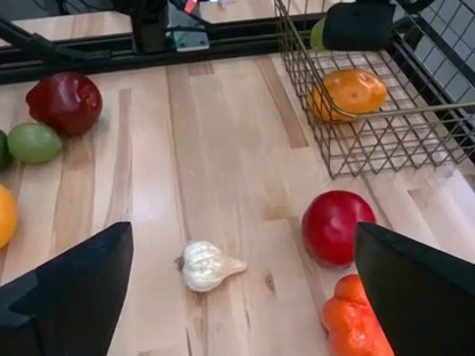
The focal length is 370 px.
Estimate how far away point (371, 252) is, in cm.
9.7
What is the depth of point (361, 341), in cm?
26.8
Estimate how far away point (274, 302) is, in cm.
34.0
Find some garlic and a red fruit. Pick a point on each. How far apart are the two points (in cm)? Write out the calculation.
Garlic: at (208, 266), depth ≈ 32.5 cm
Red fruit: at (339, 209), depth ≈ 33.4 cm
Difference in the image plane ≈ 12.8 cm
Depth difference = 33.4 - 32.5 = 0.9 cm
Total distance = √(difference in the image plane² + depth difference²) = √(12.8² + 0.9²) = 12.8 cm
